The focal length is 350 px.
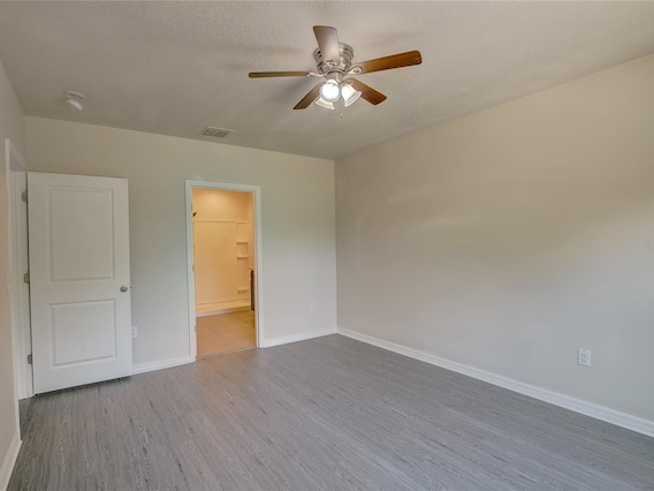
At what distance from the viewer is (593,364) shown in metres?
2.68

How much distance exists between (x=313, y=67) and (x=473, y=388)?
9.87 feet

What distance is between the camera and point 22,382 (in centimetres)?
297

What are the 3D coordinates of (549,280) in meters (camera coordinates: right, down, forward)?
(1.83, 0.29, 2.91)

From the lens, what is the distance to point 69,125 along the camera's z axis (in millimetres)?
3259

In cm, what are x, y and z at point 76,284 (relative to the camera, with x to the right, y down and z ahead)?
(-234, 36, 317)

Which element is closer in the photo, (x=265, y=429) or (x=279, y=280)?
(x=265, y=429)

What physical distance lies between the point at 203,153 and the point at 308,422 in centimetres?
308

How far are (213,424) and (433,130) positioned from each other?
3.45m

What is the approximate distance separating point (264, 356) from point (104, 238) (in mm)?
2136

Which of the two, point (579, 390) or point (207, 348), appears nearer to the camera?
point (579, 390)

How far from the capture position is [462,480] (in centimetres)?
199

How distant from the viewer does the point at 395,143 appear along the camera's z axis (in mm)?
4179

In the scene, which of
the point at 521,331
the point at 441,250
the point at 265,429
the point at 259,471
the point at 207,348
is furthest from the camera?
the point at 207,348

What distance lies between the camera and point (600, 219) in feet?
8.69

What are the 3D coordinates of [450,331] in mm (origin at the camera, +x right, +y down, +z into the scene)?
(1280, 889, 3637)

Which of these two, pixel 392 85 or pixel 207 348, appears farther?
pixel 207 348

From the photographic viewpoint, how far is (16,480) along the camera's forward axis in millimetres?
1955

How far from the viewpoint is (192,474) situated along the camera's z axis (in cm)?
203

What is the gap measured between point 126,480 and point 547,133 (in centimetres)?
385

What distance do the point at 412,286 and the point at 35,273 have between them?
12.2ft

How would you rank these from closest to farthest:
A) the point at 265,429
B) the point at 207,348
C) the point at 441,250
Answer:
1. the point at 265,429
2. the point at 441,250
3. the point at 207,348

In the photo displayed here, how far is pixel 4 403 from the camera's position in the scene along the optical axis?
6.58 ft
